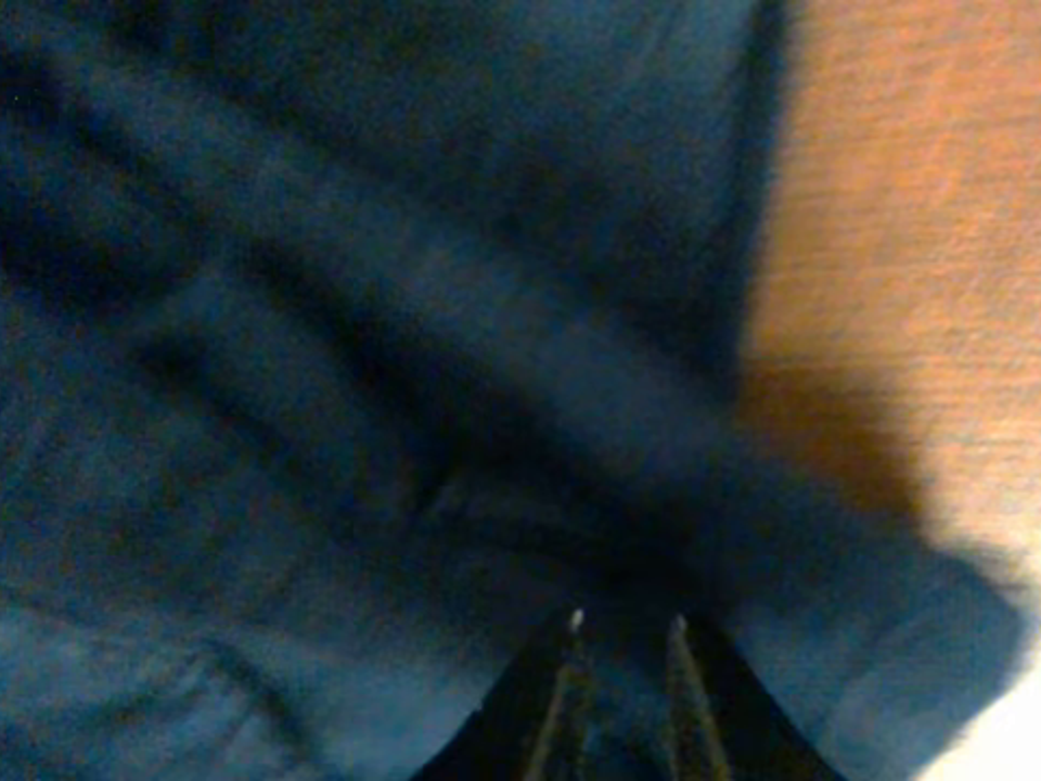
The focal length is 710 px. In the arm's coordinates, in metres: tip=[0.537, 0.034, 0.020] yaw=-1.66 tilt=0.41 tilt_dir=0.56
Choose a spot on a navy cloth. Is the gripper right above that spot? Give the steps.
Navy cloth: at (330, 369)
Spot straight below the gripper: (658, 584)
Offset right in the picture ≈ -0.060 m
Offset up in the picture ≈ 0.034 m
Picture right, in the arm's axes = (cos(yaw), sin(yaw)) = (cos(-1.66), sin(-1.66)) = (-0.089, -0.996)
Picture up, in the arm's axes = (-sin(yaw), cos(yaw)) = (0.996, -0.089)
Move = offset right × picture right + offset up × picture up = -0.060 × (-0.089, -0.996) + 0.034 × (0.996, -0.089) = (0.039, 0.057) m
Goal = tip + move = (0.537, 0.034) + (0.039, 0.057) = (0.576, 0.091) m
Length of the move = √(0.039² + 0.057²) = 0.069 m
Lined up (within 0.02 m)? 0.069 ≥ 0.02, so no
